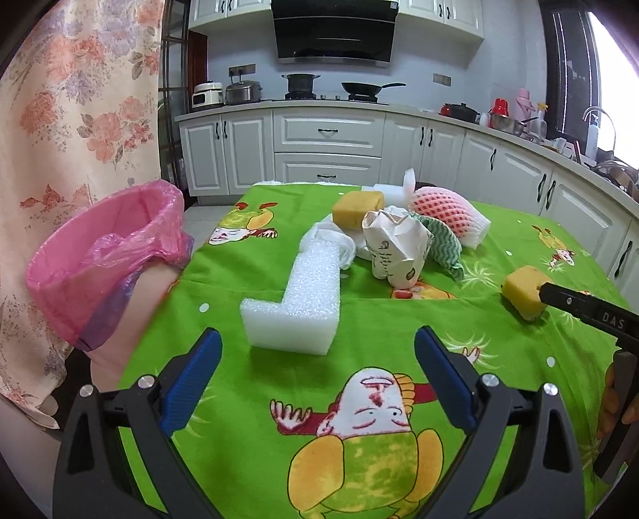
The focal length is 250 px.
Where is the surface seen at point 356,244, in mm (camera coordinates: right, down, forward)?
(42, -19, 265)

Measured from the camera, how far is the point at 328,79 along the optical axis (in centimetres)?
164.1

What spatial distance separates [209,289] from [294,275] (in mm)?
109

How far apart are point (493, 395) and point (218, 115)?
6.220 feet

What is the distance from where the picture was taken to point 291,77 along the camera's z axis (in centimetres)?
141.8

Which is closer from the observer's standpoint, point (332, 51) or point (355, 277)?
point (355, 277)

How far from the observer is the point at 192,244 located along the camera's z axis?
0.305m

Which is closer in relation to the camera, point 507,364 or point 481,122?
point 507,364

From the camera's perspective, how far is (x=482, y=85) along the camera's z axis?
1226 mm

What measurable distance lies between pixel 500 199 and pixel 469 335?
1254mm

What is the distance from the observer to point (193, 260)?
0.888 ft

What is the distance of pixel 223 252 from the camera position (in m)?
0.279

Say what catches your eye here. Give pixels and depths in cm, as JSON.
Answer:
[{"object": "matt printed cloth", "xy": [248, 288], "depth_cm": 23.6}, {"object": "coarse-celled white foam block", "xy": [297, 303], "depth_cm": 15.4}]

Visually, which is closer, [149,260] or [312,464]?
[312,464]

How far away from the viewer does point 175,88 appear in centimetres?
146.0

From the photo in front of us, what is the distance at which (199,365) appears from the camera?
0.087m

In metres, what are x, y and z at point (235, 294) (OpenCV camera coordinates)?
(-0.080, 0.031, 0.228)

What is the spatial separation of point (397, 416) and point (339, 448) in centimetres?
4.5
